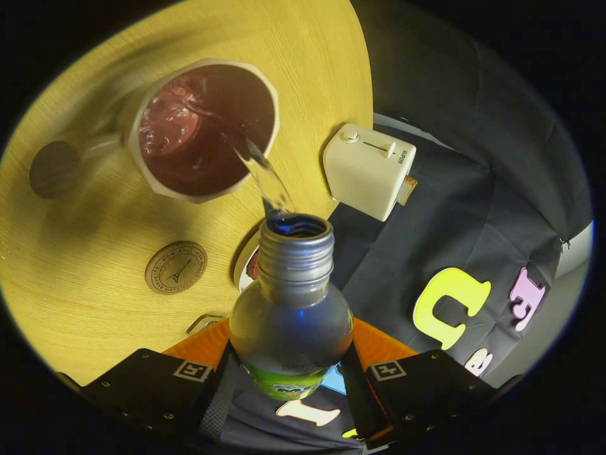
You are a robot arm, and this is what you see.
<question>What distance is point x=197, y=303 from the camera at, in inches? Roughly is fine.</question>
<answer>11 inches</answer>
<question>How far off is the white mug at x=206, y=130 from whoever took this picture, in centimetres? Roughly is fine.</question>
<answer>13 centimetres</answer>
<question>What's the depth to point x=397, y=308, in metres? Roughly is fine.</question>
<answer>0.54 metres</answer>
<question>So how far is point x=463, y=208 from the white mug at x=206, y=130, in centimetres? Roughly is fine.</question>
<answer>78 centimetres</answer>
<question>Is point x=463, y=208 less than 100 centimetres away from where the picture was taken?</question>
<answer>yes</answer>
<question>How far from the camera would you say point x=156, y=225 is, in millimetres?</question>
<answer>169 millimetres</answer>
